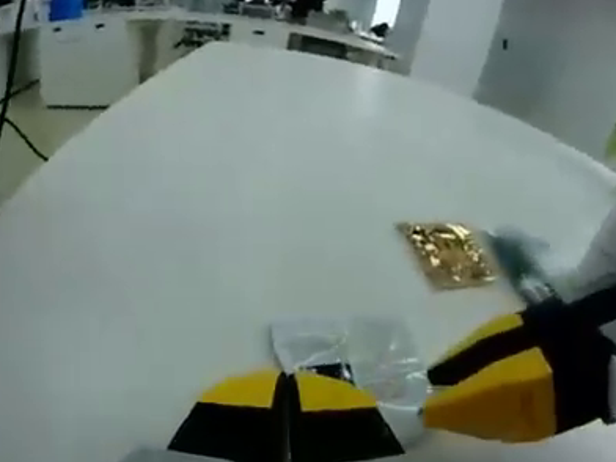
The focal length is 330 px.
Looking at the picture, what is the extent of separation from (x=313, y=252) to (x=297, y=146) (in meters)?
0.146

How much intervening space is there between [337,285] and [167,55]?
11.505 ft

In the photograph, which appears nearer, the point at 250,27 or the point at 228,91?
the point at 228,91

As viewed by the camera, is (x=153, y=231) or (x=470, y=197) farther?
(x=470, y=197)

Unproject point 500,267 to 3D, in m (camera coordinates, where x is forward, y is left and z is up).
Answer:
(0.217, -0.143, -0.028)

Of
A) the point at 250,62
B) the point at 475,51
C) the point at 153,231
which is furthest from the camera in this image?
the point at 475,51

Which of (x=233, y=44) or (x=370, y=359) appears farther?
(x=233, y=44)

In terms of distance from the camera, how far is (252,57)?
678 millimetres

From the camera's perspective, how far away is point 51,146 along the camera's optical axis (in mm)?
1551

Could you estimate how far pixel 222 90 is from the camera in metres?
0.418

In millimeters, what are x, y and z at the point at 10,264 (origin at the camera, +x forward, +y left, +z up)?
(125, 160, -20)

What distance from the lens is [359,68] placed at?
0.839 metres

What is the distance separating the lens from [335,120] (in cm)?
39.7

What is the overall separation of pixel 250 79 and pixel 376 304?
1.470 ft

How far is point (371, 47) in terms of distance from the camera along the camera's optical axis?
2189 mm

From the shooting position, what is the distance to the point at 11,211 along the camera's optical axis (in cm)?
15.4

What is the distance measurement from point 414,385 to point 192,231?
0.466ft

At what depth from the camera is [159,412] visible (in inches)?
3.95

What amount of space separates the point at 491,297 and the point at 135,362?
0.203 metres

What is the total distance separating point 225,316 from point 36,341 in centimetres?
9.0

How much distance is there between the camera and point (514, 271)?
21.6 cm

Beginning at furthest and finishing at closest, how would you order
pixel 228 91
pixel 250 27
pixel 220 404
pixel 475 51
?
pixel 475 51, pixel 250 27, pixel 228 91, pixel 220 404

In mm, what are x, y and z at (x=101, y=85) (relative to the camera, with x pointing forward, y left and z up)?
(1969, 1546, 1090)
